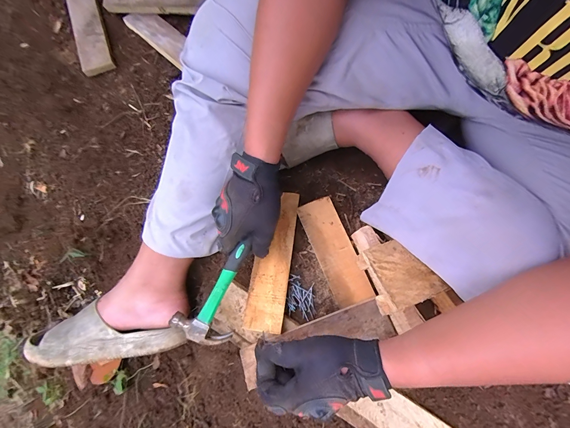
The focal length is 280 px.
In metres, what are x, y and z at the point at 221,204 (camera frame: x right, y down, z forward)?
(-0.087, -0.013, 0.387)

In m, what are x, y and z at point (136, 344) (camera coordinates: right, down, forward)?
(-0.248, 0.218, 0.467)

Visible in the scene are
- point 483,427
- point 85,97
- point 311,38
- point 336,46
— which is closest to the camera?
point 311,38

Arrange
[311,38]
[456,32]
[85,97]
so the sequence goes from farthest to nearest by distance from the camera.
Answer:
[85,97] > [311,38] > [456,32]

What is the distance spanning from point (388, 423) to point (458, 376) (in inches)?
8.87

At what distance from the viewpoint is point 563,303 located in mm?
265

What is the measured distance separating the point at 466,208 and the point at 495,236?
46 millimetres

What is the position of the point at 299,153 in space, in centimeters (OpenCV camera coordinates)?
(2.6, -10.7, 49.7)

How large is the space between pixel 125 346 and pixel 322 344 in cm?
34.6

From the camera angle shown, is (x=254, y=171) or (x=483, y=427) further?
(x=483, y=427)

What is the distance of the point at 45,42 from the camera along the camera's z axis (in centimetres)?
66.8

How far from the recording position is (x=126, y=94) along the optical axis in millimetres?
591

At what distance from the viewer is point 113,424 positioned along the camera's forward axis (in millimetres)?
640

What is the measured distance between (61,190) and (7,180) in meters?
0.22

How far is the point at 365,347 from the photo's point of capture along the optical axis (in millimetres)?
322

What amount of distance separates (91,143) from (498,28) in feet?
2.17

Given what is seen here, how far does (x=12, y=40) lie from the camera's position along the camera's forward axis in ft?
2.23

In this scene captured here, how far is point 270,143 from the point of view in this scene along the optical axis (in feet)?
1.15

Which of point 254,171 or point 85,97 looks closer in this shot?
point 254,171

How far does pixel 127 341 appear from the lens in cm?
46.9

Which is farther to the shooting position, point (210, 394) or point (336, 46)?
point (210, 394)

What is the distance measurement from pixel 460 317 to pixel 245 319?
0.29 meters

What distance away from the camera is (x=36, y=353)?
470 mm
